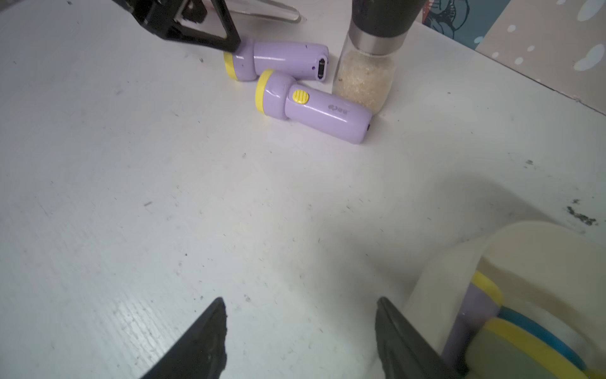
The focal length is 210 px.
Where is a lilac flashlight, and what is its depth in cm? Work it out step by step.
Pixel: (285, 100)
Opposite edges: (256, 88), (369, 124)
Span in the image = √((369 - 256)² + (124 - 88)²) = 119 px
True span ≈ 11.9 cm
Distance = focal length × true span / span in the image = 210 × 11.9 / 119 = 21.0 cm
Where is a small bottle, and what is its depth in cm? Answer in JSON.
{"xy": [382, 19], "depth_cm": 15.7}
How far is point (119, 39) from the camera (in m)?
0.306
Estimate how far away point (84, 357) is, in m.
0.172
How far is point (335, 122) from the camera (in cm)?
21.1
